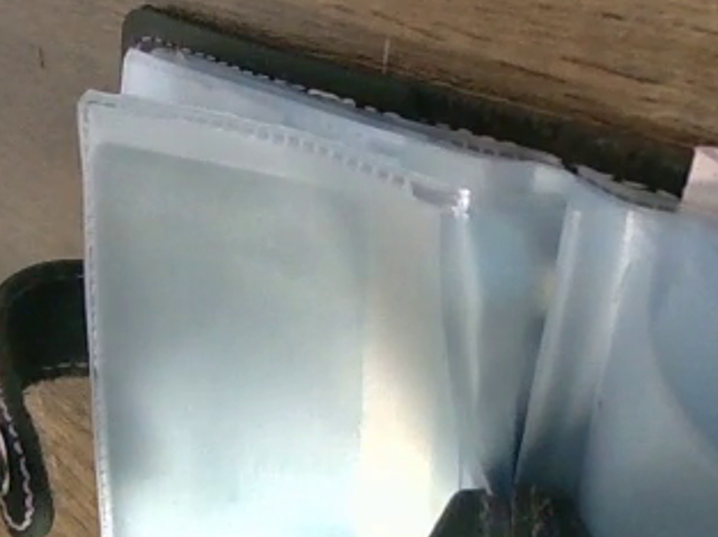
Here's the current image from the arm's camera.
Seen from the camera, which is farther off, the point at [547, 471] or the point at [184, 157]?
point at [184, 157]
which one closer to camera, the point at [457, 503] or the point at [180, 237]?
point at [457, 503]
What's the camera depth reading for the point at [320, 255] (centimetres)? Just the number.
9.9
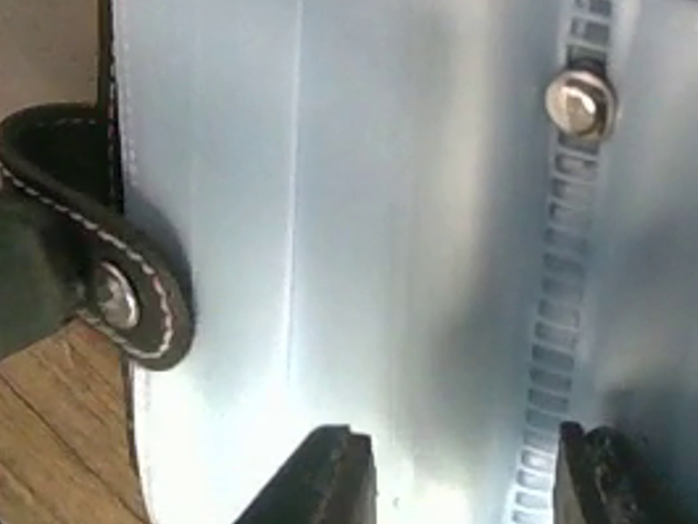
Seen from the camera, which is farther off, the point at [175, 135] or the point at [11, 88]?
point at [11, 88]
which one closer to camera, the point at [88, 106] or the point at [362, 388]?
point at [362, 388]
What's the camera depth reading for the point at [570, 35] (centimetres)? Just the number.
8.2
